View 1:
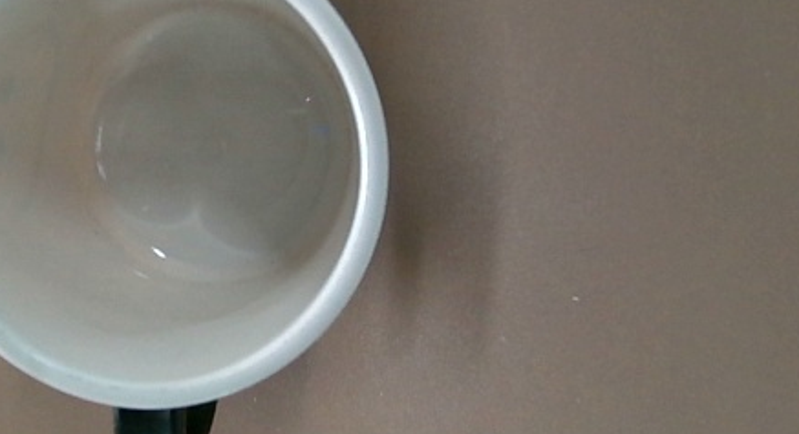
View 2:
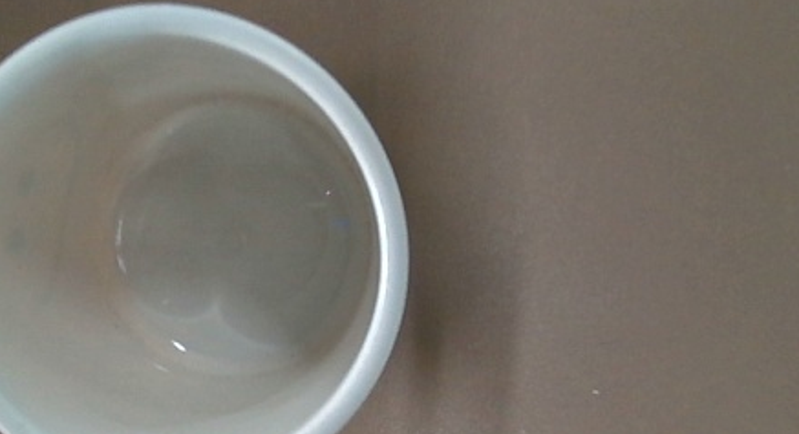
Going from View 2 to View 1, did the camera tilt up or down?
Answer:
Down.
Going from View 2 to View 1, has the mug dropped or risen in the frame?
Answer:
Risen.
